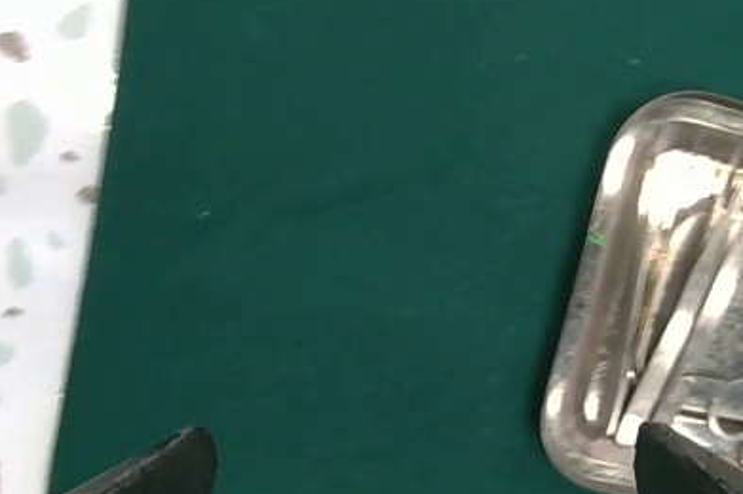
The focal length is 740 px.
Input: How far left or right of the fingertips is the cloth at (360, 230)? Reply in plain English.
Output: My estimate is 3.1 cm left.
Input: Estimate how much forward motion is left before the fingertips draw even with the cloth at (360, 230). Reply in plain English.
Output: Around 13.0 cm forward.
